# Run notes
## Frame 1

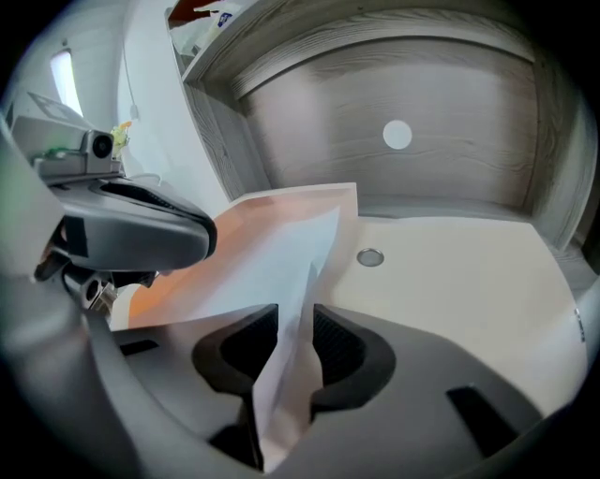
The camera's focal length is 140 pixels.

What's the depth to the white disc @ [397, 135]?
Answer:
Around 6.9 inches.
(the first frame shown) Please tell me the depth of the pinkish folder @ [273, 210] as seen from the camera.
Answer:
Maybe 9.7 inches.
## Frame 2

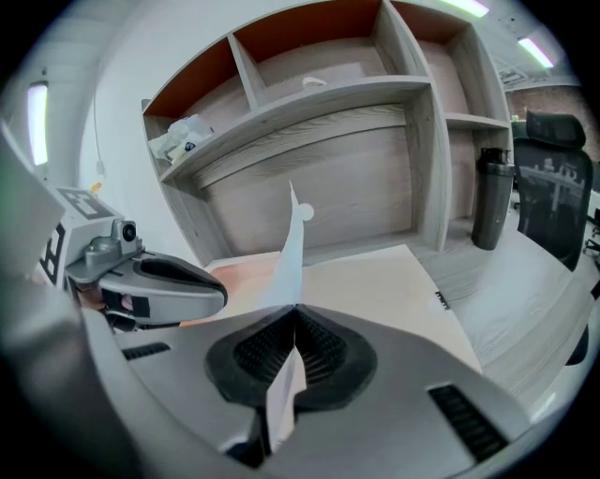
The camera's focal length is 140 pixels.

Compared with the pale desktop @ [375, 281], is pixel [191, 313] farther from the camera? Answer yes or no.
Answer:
No
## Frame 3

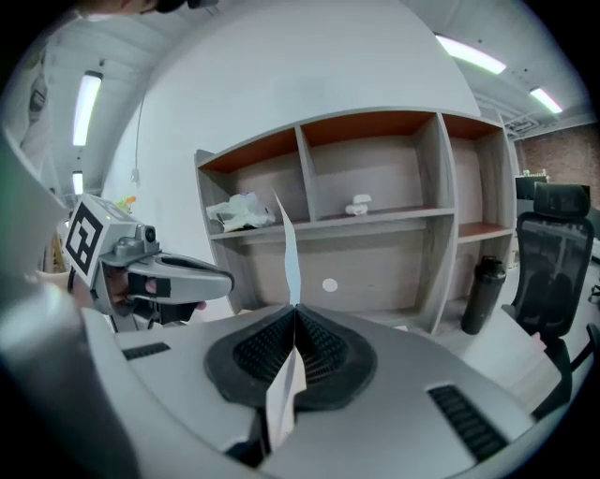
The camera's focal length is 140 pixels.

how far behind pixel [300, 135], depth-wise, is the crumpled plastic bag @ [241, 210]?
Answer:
3.2 inches behind.
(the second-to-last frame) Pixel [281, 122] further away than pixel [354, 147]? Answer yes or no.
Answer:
No
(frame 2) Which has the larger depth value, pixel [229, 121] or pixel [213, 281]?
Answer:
Pixel [229, 121] is farther.
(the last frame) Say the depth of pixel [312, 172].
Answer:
Around 12.6 inches.
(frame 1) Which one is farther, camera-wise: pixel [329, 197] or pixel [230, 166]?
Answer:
That's pixel [230, 166].
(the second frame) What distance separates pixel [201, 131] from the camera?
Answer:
About 8.9 inches.
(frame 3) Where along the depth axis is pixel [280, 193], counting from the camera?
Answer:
Maybe 16.7 inches.
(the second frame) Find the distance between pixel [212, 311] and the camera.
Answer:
I'd say 4.0 inches.
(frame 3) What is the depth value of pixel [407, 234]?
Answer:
Close to 13.7 inches.
